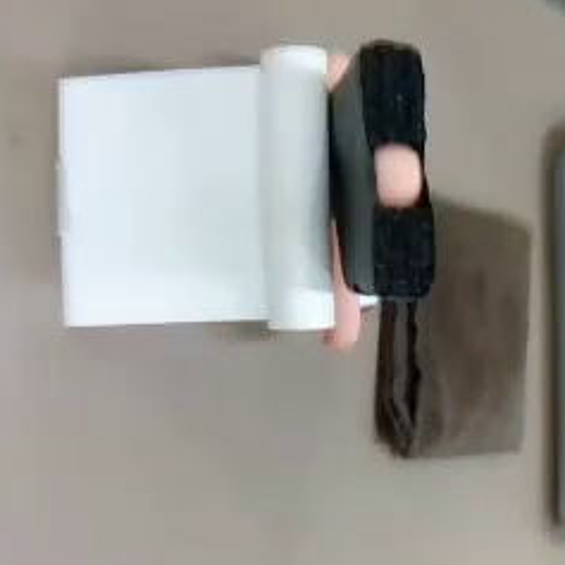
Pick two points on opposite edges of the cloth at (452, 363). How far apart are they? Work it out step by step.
Physical size ≈ 16.2 cm
Opposite edges: (447, 456), (461, 206)
Size in pixels = √((461 - 447)² + (456 - 206)²) = 250 px
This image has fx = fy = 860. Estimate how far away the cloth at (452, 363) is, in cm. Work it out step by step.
Distance = focal length · physical size / size in pixels = 860 · 16.2 / 250 = 55.7 cm
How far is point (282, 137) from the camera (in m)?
0.312
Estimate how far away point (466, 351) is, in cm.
56.0
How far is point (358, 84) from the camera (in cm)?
26.0
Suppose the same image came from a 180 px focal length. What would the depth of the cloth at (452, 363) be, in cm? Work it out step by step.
Distance = focal length · physical size / size in pixels = 180 · 16.2 / 250 = 11.7 cm
